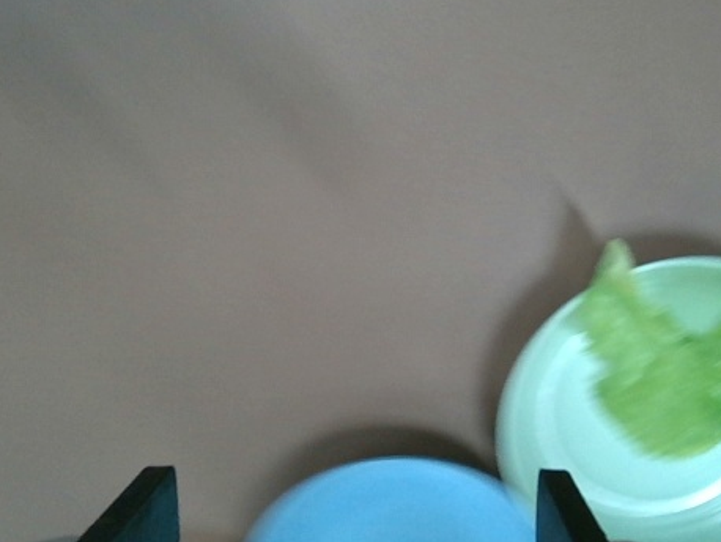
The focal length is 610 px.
The range from the camera to the lettuce at <691, 369> is 0.347 meters.
The sideways correction needed to align the end effector with the lettuce at <691, 369> is 0.179 meters to the right.
